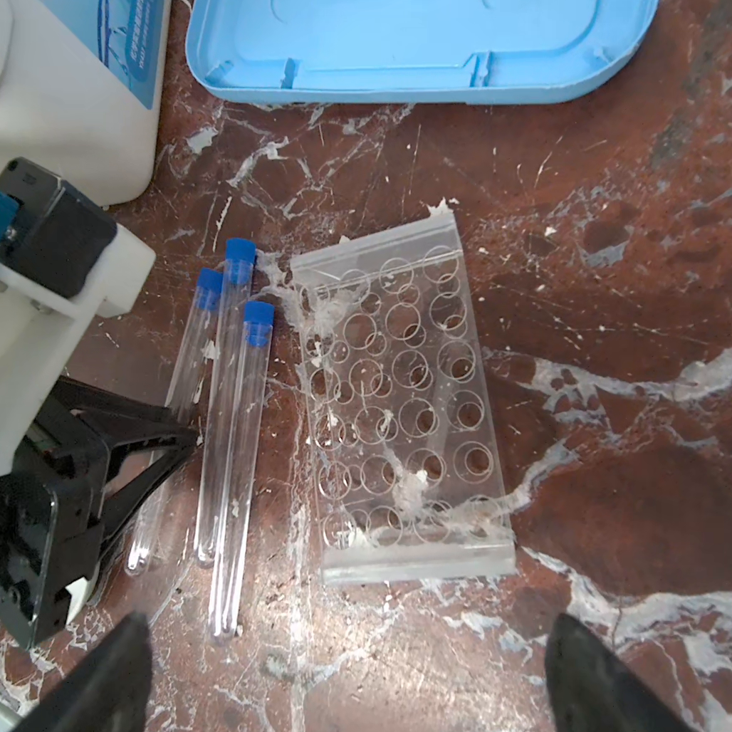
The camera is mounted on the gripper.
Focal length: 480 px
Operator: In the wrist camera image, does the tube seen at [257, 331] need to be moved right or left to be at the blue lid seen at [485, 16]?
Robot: Right
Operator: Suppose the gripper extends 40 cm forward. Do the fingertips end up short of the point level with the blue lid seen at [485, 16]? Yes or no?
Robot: No
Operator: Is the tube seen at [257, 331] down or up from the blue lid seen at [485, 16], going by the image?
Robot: Down
